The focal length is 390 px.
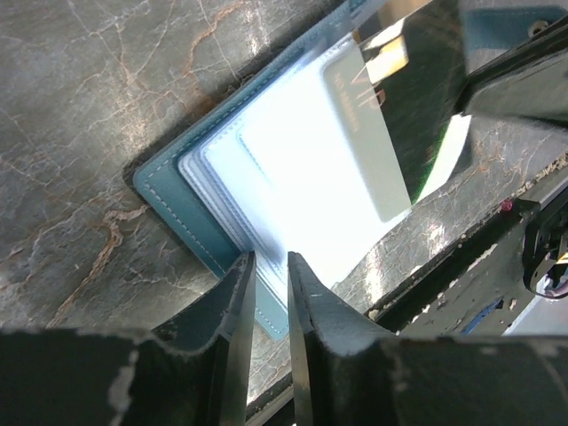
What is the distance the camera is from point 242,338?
99 millimetres

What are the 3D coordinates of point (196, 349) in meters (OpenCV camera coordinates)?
(-0.015, 0.023, 0.064)

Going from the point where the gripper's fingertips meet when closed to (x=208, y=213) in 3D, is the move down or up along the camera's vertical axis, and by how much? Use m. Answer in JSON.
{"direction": "up", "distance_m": 0.019}

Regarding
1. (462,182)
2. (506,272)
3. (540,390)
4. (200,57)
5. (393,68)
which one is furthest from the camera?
(506,272)

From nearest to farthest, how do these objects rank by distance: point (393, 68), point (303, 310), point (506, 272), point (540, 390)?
point (540, 390), point (303, 310), point (393, 68), point (506, 272)

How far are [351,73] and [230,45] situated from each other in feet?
0.144

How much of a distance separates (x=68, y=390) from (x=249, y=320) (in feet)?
0.307

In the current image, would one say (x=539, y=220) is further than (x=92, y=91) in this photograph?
Yes

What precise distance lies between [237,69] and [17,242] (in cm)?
8.5

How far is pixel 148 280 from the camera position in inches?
5.12

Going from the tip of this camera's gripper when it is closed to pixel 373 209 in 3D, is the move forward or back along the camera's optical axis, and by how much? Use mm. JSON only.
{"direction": "forward", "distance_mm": 25}

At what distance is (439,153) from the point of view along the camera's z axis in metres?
0.179

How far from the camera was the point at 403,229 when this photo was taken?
0.219 m

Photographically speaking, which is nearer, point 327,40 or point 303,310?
point 303,310

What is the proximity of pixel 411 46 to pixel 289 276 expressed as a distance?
3.79 inches

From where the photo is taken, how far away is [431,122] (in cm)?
16.6

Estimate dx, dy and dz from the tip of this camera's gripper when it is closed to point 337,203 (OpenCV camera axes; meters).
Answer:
(0.028, -0.023, 0.011)

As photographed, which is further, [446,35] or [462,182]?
[462,182]

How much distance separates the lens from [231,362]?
0.240 feet

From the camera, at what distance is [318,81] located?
5.29 inches

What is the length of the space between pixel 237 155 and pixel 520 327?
1.305 ft

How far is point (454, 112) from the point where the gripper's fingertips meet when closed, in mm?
103

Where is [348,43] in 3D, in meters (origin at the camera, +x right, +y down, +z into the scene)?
(0.022, -0.059, 0.135)

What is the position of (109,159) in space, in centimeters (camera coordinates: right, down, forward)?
(-5.2, -1.6, 11.2)

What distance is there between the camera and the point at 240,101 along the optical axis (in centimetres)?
12.9

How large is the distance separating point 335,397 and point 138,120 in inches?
3.82

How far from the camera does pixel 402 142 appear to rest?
0.164 m
